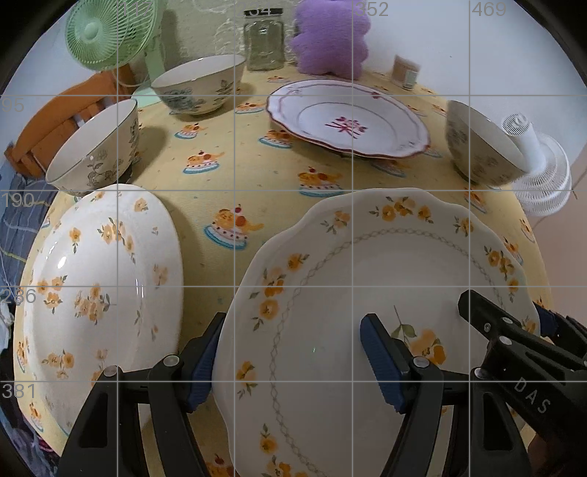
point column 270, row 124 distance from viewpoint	22.5 centimetres.
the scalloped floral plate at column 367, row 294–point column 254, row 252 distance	7.9 centimetres.
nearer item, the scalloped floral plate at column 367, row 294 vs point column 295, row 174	The scalloped floral plate at column 367, row 294.
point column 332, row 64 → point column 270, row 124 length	21.8 centimetres.
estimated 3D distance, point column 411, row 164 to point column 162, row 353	26.6 centimetres.
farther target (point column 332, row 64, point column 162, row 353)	Point column 332, row 64.
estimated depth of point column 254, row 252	15.4 centimetres.
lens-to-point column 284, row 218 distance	16.7 centimetres.
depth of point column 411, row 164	20.5 centimetres.
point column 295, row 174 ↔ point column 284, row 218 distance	4.8 centimetres.
